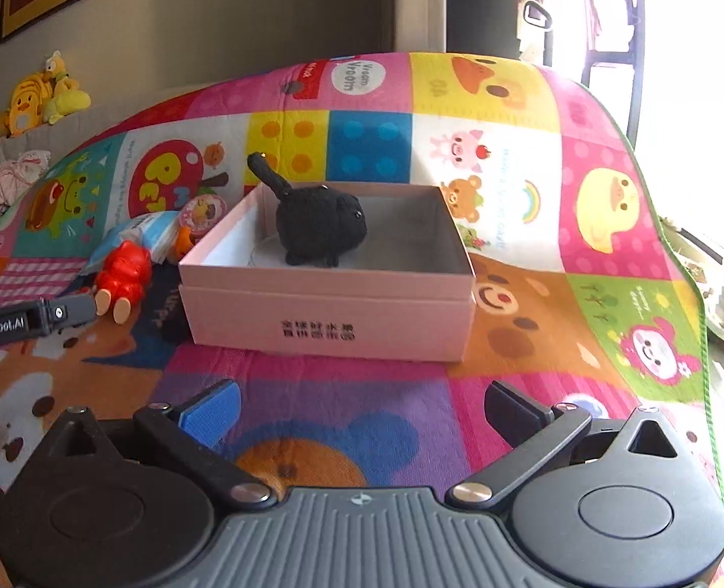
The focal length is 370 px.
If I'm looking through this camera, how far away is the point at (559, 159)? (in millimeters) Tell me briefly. About 418 mm.
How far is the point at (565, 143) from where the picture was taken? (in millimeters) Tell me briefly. Roughly 415 mm from the viewpoint.
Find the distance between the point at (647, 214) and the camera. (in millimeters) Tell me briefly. 429 mm from the camera.
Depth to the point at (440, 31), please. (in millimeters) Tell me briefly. Somewhere near 566 mm.
